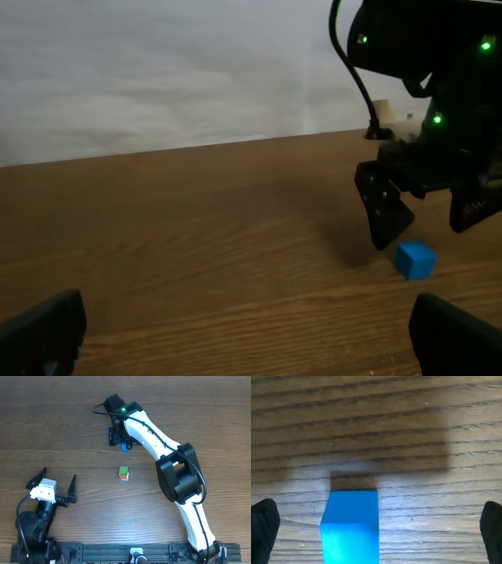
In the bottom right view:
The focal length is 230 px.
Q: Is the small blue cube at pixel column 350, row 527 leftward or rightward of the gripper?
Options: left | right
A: left
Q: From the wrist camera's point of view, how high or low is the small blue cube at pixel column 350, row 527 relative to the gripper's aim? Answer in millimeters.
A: down 4 millimetres
